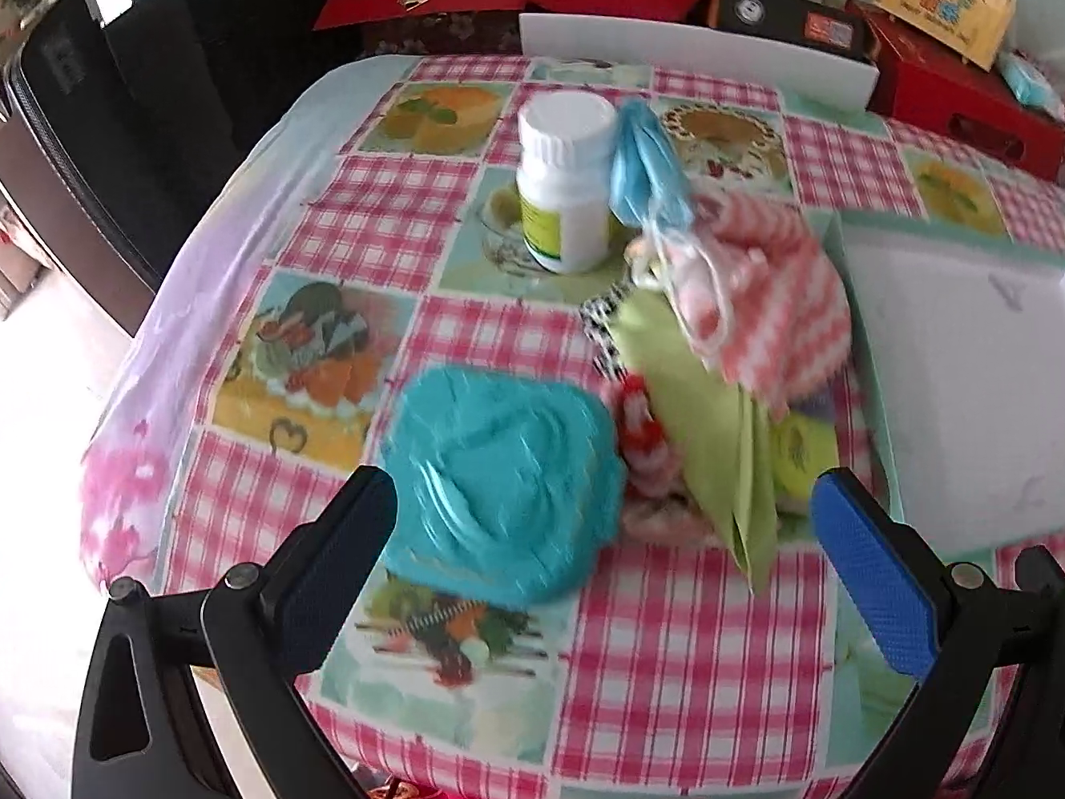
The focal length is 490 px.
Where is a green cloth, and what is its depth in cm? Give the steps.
Position in the image: (720, 432)
Edges: (679, 450), (762, 407)
Size in the image = √((762 − 679)² + (450 − 407)²) = 93 px
Physical size ≈ 3.9 cm
Depth = focal length × physical size ÷ size in the image = 490 × 3.9 ÷ 93 = 20.5 cm
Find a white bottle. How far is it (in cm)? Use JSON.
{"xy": [564, 128], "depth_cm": 22.4}
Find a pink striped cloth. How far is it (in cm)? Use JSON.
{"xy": [792, 320], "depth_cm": 21.5}
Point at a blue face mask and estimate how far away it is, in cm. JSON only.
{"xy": [649, 179], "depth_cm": 21.6}
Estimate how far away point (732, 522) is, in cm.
17.8
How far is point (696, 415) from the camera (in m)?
0.200
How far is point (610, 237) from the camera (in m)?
0.289
